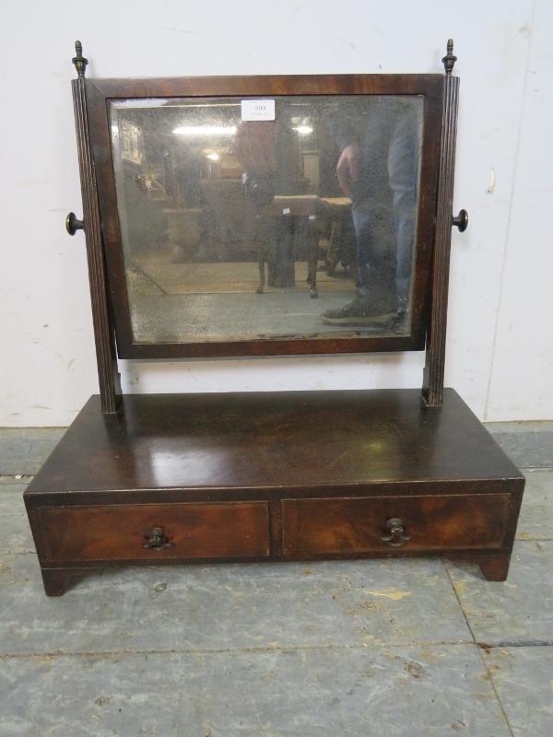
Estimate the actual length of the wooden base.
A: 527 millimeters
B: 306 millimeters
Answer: A
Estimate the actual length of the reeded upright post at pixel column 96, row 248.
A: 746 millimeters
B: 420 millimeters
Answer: B
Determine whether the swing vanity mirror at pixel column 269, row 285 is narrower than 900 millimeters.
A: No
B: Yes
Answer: B
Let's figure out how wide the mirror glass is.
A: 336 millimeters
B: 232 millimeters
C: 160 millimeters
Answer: A
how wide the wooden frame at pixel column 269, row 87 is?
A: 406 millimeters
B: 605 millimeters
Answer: A
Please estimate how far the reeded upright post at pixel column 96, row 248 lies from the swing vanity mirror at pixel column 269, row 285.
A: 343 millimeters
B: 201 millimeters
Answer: B
